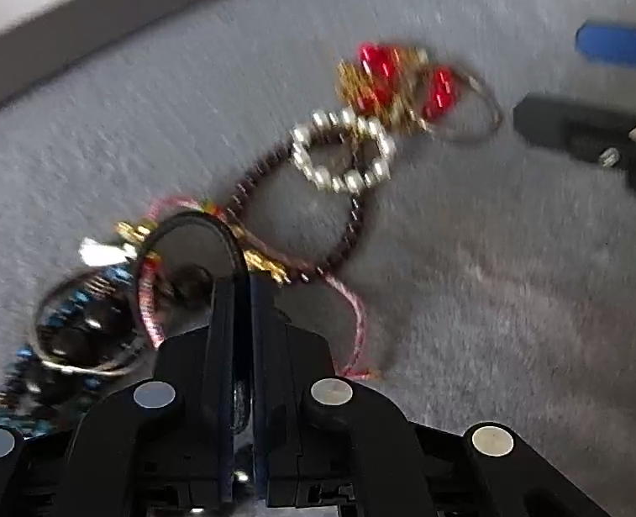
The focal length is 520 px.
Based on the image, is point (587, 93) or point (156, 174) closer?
point (156, 174)

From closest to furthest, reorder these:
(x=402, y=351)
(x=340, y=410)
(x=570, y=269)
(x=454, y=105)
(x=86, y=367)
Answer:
(x=340, y=410) < (x=86, y=367) < (x=402, y=351) < (x=570, y=269) < (x=454, y=105)

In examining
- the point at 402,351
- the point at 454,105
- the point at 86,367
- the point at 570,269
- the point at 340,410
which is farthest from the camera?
the point at 454,105

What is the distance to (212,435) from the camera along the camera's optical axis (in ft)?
0.248

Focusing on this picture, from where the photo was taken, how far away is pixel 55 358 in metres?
0.139

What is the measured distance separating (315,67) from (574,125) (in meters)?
0.126

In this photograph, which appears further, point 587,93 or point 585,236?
point 587,93

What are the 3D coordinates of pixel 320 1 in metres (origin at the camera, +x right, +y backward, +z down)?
(0.004, -0.259, -0.139)

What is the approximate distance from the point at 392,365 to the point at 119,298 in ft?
0.289

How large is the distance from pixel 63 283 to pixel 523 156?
0.191m

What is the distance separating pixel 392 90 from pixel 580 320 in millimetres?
125

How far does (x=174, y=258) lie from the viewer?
0.170m

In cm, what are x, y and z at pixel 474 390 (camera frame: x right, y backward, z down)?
(5.0, -15.8, 4.3)

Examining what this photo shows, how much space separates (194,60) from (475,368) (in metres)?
0.179

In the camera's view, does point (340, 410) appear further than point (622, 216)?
No

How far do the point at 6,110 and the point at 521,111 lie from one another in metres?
0.213

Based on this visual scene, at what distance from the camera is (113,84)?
0.210m

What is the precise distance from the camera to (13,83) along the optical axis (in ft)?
0.609

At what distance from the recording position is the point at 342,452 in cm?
7.6

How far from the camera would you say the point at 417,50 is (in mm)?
243

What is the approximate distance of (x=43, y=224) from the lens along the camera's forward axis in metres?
0.171

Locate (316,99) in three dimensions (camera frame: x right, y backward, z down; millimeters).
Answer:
(0, -218, -69)

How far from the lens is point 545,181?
0.206m
